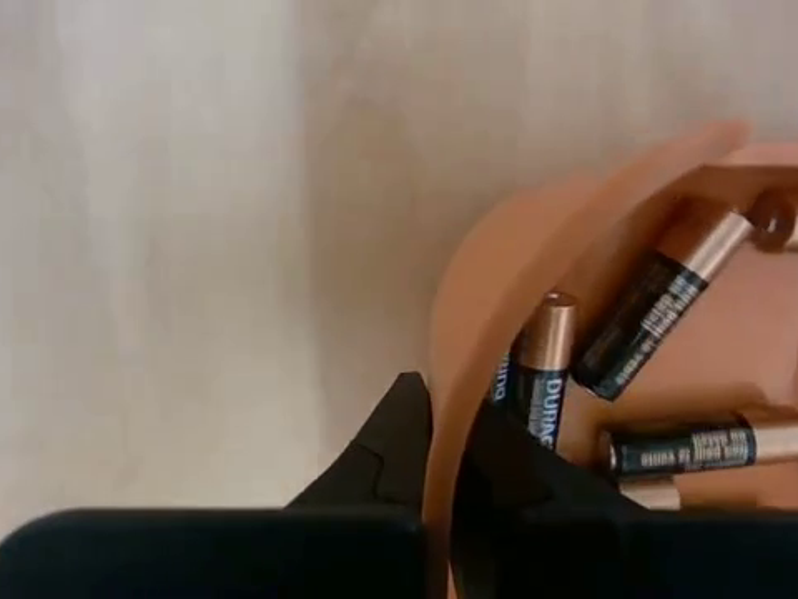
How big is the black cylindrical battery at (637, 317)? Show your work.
Real size ≈ 5.0 cm
Endpoints: (583, 385), (728, 205)
Size in the image = √((728 - 583)² + (385 - 205)²) = 231 px
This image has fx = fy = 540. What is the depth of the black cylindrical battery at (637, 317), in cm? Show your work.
Depth = focal length · real size / size in the image = 540 · 5.0 / 231 = 11.7 cm
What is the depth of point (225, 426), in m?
0.13
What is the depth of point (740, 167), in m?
0.12
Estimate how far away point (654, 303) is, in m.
0.12
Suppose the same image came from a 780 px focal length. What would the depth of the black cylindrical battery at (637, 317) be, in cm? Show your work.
Depth = focal length · real size / size in the image = 780 · 5.0 / 231 = 16.9 cm
